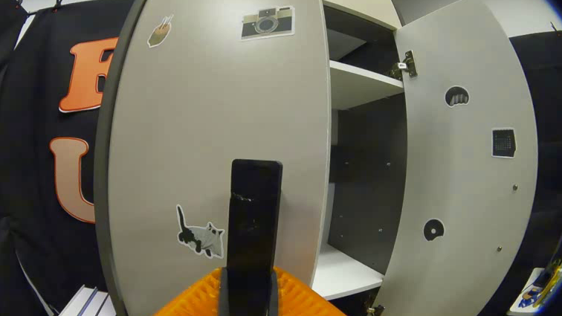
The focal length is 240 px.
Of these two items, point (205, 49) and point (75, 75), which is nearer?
point (205, 49)

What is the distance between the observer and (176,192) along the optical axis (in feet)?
0.584

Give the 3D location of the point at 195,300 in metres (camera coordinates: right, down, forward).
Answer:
(-0.042, 0.088, 0.101)

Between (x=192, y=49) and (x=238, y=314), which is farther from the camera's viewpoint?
(x=192, y=49)

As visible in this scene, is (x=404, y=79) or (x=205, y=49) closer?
(x=205, y=49)

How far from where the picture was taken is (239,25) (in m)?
0.176

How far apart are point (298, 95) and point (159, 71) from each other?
126 millimetres

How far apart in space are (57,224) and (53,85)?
31.4cm

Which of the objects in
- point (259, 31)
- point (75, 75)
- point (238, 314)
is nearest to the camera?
point (238, 314)

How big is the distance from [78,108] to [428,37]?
537 millimetres

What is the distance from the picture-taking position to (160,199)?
0.584 feet

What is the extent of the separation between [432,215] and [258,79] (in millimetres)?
218

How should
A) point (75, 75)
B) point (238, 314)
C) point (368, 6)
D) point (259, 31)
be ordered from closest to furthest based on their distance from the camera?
point (238, 314)
point (259, 31)
point (368, 6)
point (75, 75)

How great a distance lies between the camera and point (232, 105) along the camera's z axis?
0.577ft

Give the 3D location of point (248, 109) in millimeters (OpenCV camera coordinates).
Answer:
(-24, -42, 175)

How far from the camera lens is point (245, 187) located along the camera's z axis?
143 millimetres

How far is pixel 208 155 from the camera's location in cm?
17.7

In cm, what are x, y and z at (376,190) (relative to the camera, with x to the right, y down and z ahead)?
(13.2, 5.0, 30.4)

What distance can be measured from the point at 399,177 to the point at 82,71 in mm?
543

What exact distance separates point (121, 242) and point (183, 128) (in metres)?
0.142

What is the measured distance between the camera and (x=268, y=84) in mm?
174

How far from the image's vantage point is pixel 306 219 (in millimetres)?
159

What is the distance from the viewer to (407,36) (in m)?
0.228
